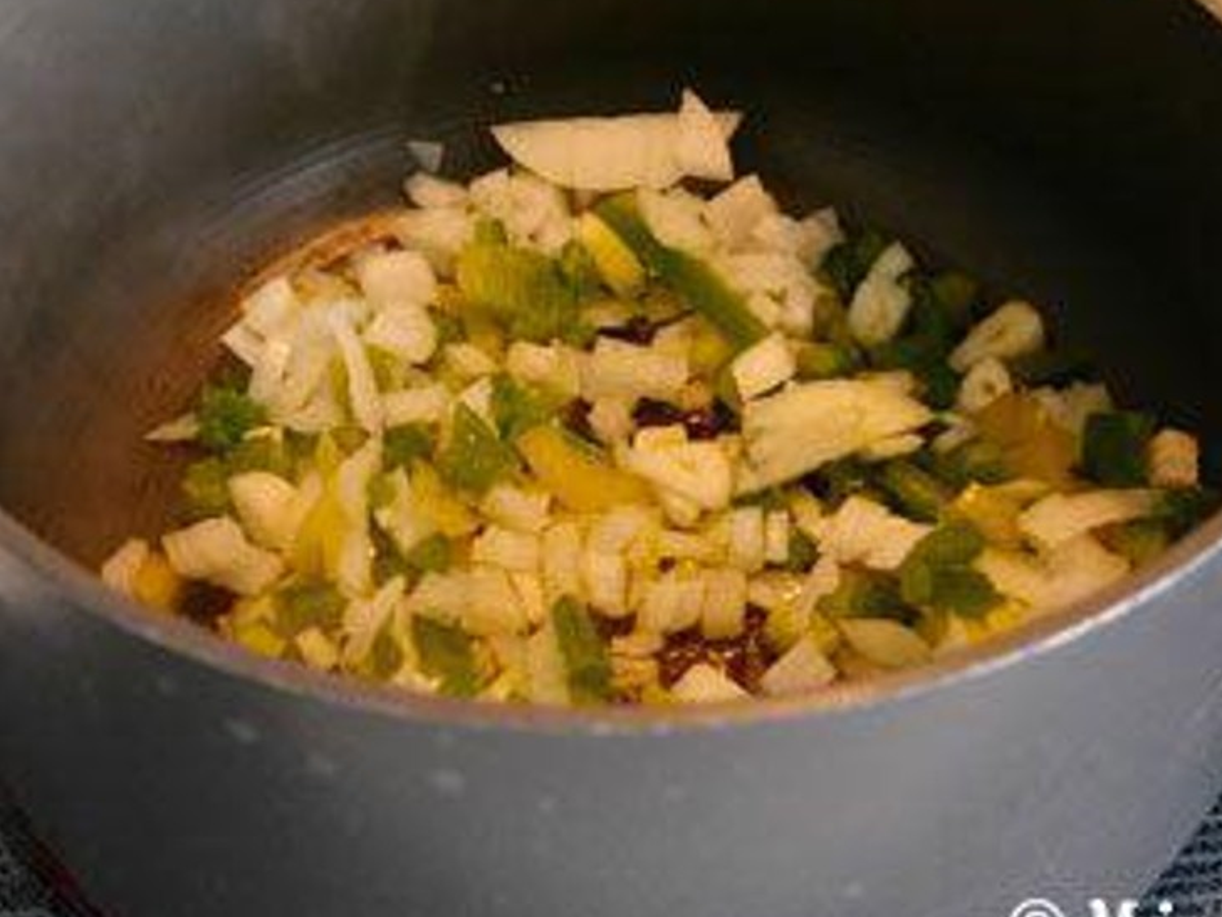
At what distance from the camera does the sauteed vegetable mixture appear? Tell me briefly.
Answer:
51.1 cm or so.
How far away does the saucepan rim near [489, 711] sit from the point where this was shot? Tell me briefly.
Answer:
Roughly 36.9 cm.
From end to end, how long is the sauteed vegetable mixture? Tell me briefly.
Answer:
Somewhere around 17.0 cm.
